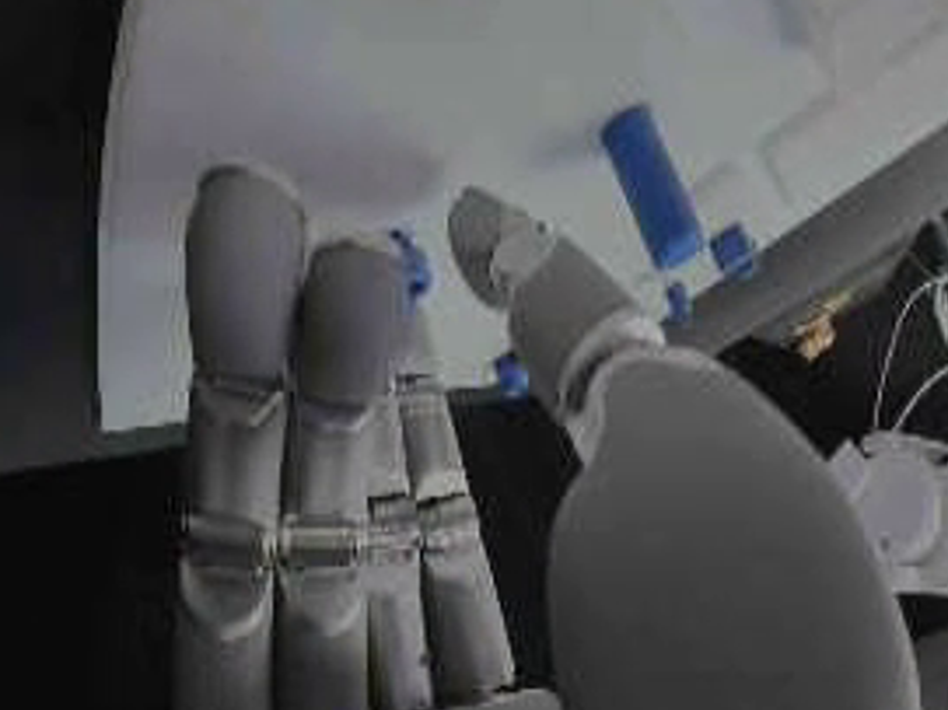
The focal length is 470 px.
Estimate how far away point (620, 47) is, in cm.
11.3
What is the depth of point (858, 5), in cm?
11.3
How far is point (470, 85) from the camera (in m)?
0.11
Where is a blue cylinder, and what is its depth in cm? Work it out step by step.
Location: (669, 232)
Endpoints: (622, 114), (684, 263)
Span in pixels = sqrt((684 - 622)^2 + (263 - 114)^2) = 161 px
Physical span: about 4.0 cm
Depth = focal length * physical span / span in pixels = 470 * 4.0 / 161 = 11.7 cm
